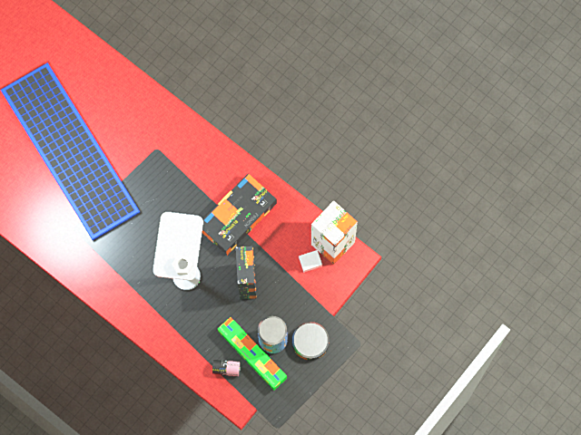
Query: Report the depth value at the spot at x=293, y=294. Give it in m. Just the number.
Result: 4.37
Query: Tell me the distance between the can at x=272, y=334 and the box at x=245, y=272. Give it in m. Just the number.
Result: 0.16
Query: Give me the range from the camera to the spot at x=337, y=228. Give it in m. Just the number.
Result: 4.20
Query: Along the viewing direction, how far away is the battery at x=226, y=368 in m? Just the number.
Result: 4.29
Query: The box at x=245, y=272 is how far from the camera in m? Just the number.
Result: 4.20
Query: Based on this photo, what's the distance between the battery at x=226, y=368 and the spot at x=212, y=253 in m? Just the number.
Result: 0.28
